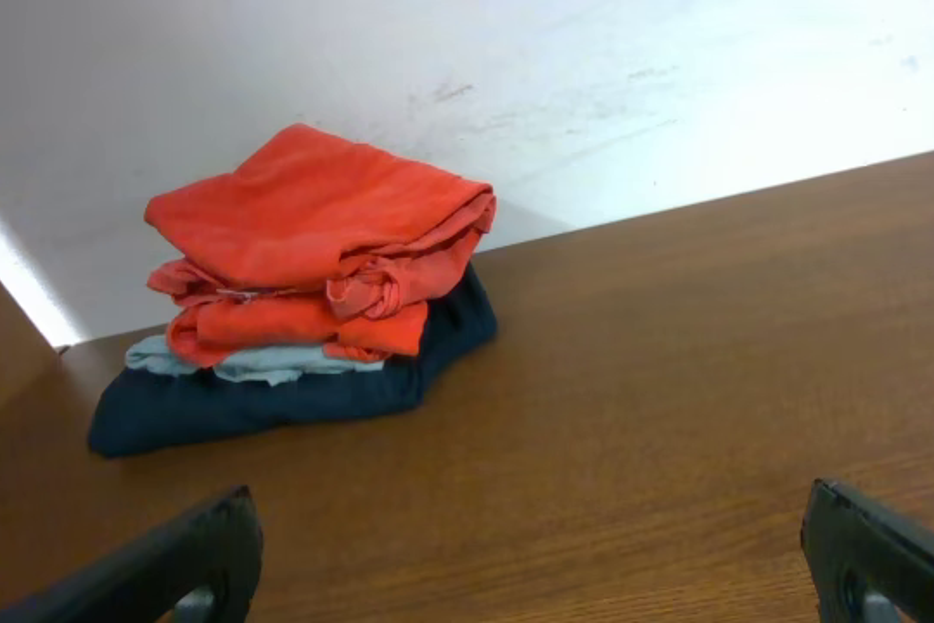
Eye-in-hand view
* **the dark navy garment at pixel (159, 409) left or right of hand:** Left.
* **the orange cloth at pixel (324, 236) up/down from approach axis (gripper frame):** Down 0.045 m.
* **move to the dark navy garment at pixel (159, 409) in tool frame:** Left 0.280 m, then down 0.175 m, then forward 0.269 m.
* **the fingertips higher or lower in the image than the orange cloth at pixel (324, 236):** Lower.
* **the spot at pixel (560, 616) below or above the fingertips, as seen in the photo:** Below.
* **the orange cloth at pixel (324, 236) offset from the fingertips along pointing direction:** 0.283 m.
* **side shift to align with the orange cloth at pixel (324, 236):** Left 0.140 m.
